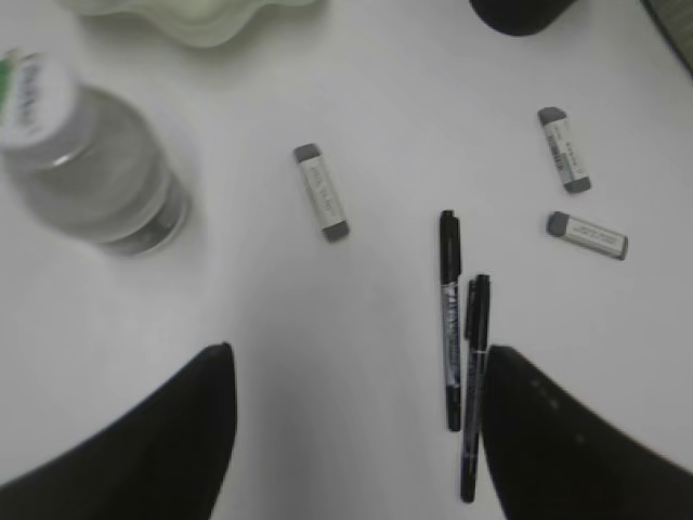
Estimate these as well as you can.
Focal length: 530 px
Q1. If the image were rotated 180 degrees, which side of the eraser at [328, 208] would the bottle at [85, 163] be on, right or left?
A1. right

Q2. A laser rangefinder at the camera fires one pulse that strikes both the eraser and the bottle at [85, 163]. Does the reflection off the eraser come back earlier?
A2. no

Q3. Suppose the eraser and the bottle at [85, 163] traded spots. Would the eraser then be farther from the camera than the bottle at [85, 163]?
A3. no

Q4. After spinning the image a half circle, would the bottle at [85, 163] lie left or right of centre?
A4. right

